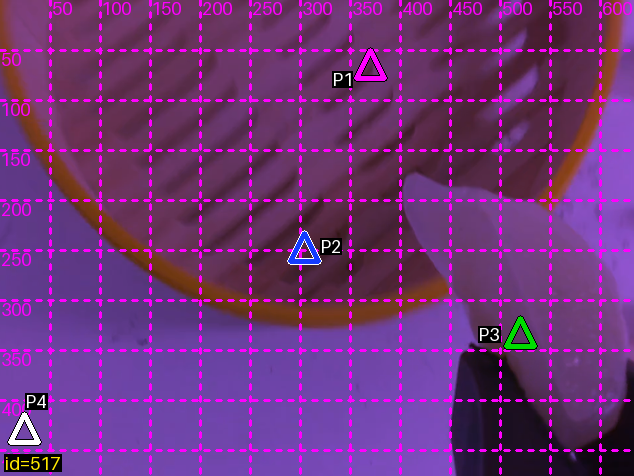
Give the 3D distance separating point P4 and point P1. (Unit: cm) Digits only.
23.0
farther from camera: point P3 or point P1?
point P1
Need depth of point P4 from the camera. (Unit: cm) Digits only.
27.5
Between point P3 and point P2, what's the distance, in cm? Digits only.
16.0
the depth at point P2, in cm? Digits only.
25.7
